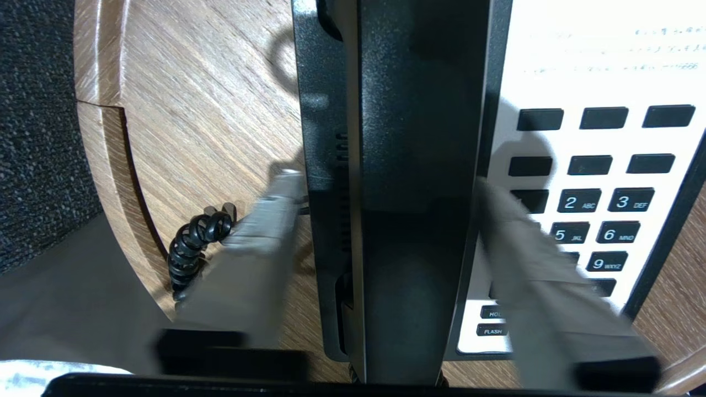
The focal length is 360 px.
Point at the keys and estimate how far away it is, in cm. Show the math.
Pixel: (585, 203)
Edge pixels: (559, 200), (598, 200)
Apparent size = 598 - 559 = 39 px
Actual size ≈ 1.5 cm
Distance = focal length * actual size / apparent size = 360 * 1.5 / 39 = 13.8 cm
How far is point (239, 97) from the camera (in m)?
0.172
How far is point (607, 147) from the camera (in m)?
0.130
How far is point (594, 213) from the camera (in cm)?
14.1
